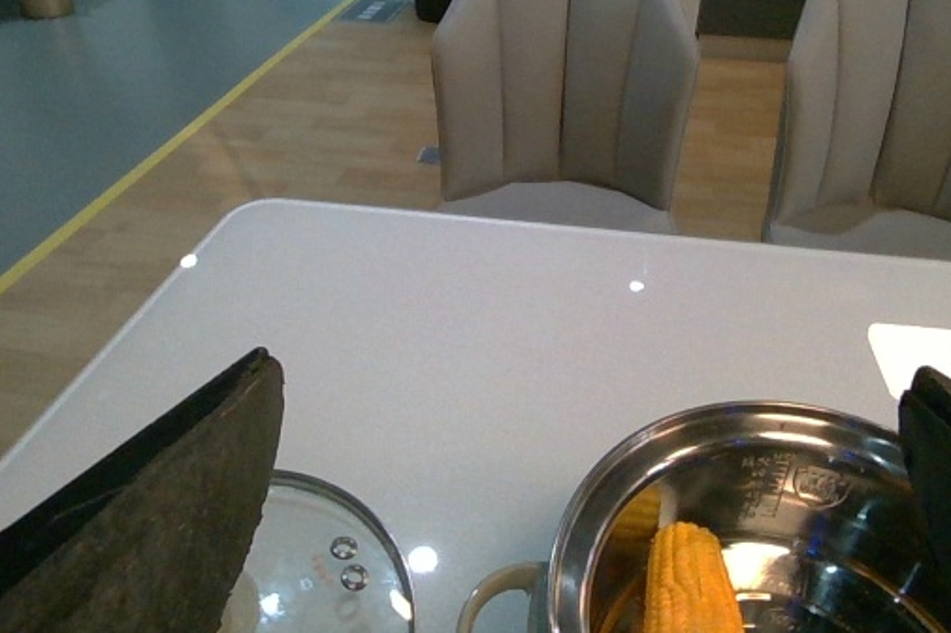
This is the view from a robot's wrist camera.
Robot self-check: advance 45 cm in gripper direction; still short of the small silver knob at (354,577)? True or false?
False.
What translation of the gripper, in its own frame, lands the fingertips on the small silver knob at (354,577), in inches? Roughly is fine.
Go 4 in to the left, 14 in down and 8 in forward.
